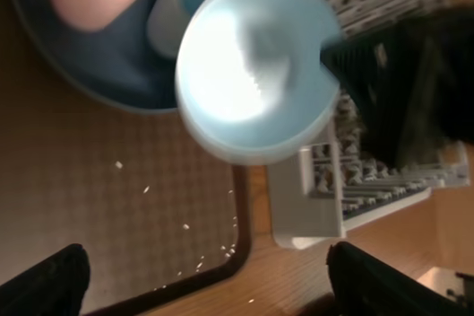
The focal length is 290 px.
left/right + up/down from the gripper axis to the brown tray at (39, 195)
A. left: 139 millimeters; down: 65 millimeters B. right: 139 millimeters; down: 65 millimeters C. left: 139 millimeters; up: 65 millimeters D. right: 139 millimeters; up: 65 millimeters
A.
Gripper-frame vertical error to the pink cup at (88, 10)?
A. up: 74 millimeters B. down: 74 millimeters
A.
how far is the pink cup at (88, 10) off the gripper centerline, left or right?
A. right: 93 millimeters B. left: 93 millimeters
B.
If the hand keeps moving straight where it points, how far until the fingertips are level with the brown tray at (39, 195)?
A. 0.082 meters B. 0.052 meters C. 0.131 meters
C.
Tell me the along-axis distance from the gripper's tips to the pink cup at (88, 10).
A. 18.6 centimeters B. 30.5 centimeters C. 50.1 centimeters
A.
